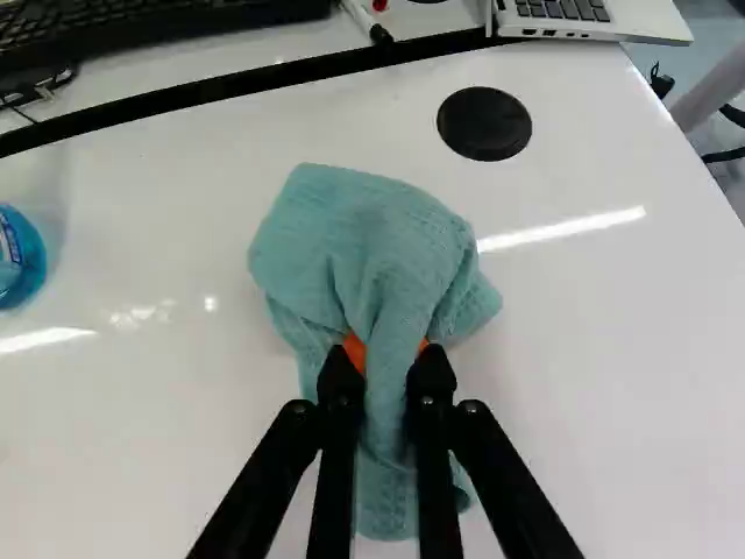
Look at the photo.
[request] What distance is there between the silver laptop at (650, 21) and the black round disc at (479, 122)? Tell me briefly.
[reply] Straight-line distance, the silver laptop at (650, 21) to the black round disc at (479, 122): 245mm.
